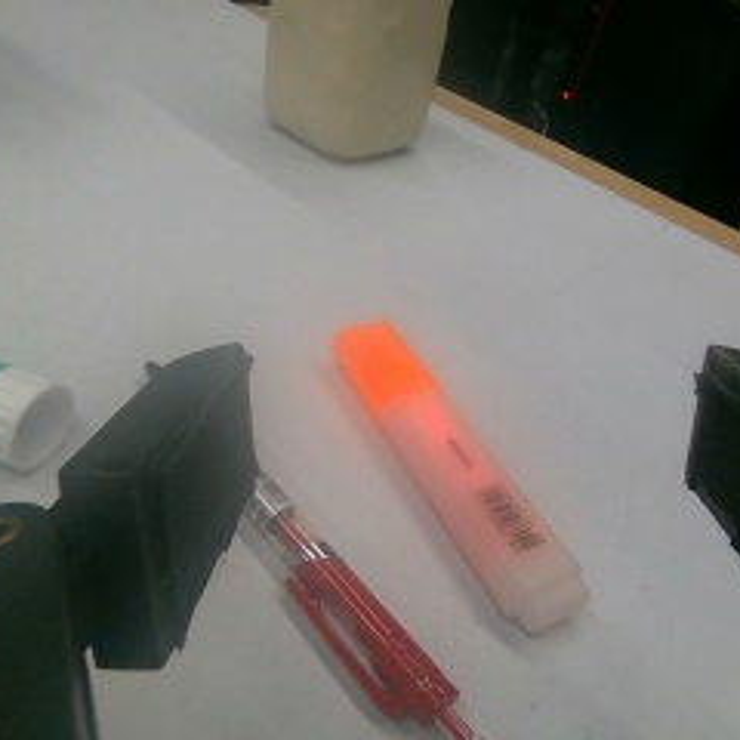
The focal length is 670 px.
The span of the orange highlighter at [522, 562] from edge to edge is 2.3 cm.
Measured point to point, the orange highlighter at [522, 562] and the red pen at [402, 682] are 4.5 cm apart.
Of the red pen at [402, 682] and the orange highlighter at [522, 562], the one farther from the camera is the orange highlighter.
